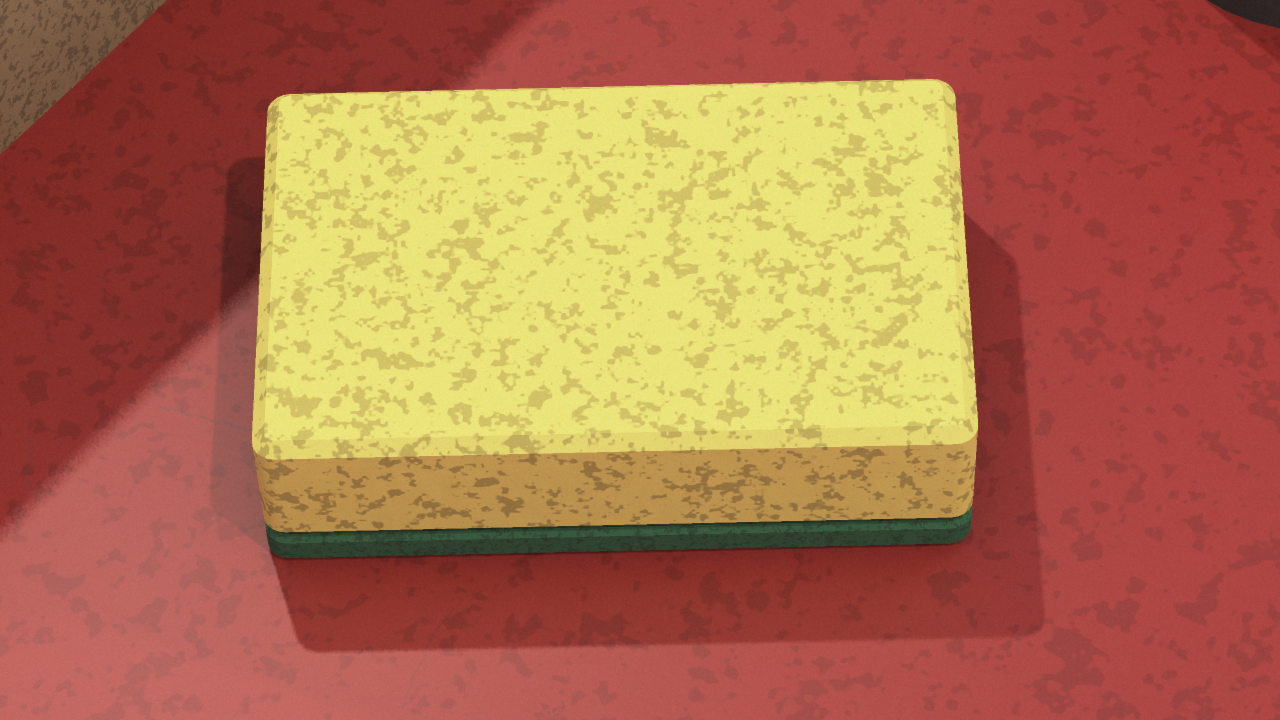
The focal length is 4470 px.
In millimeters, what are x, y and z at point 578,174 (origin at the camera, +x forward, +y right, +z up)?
(683, -9, 28)

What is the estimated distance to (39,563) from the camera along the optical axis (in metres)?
0.678

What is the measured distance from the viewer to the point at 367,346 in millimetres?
665

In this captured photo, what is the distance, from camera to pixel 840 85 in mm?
692

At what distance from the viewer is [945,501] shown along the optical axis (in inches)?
26.23

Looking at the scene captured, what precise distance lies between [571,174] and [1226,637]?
0.398 feet

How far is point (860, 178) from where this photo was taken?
0.681 meters

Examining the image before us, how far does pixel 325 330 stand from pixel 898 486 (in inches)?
3.48

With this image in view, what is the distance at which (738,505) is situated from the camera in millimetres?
667

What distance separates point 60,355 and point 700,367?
108 mm

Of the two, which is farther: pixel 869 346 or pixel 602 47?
pixel 602 47

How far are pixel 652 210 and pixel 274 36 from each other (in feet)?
0.302

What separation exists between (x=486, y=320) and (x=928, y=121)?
0.077 m

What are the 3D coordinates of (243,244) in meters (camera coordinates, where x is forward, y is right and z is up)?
(0.713, -0.063, 0.018)

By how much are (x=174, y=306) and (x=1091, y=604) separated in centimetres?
15.3

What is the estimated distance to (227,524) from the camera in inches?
26.84

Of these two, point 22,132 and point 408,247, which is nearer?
point 408,247

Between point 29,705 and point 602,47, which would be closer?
point 29,705

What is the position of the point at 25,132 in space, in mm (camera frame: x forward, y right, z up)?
(728, -100, 37)

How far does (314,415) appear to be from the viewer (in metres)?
0.657

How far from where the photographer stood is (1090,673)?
663 mm
